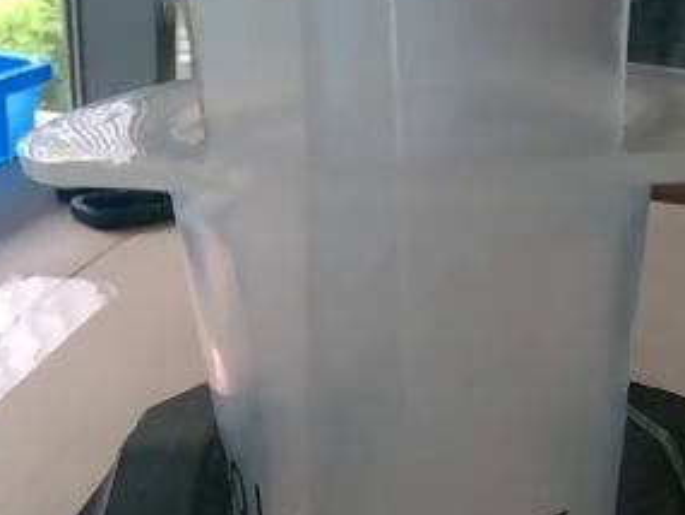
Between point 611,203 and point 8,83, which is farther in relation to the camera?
point 8,83

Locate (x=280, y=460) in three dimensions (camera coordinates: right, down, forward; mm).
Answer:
(-5, 16, 73)

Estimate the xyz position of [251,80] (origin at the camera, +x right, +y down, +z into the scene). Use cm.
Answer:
(-0.6, -1.2, 6.8)

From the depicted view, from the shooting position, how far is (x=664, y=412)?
81 millimetres

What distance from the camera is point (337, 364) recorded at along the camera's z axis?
2.68 inches

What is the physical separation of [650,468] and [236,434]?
3.4 centimetres

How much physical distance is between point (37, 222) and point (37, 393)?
0.597 ft

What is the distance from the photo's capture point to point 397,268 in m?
0.066

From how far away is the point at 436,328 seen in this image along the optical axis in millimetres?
67

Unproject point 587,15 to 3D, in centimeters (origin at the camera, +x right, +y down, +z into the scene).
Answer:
(1.7, -1.6, 6.7)

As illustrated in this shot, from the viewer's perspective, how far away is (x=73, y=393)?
0.361m

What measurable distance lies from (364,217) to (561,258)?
0.57 inches

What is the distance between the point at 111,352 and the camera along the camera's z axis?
393 millimetres

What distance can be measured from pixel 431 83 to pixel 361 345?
18mm

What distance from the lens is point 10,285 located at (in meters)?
0.441

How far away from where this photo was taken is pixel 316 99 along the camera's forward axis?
65 millimetres

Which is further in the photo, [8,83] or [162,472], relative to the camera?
[8,83]

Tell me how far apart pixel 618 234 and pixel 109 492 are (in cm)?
4.4

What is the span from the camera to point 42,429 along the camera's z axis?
1.103ft
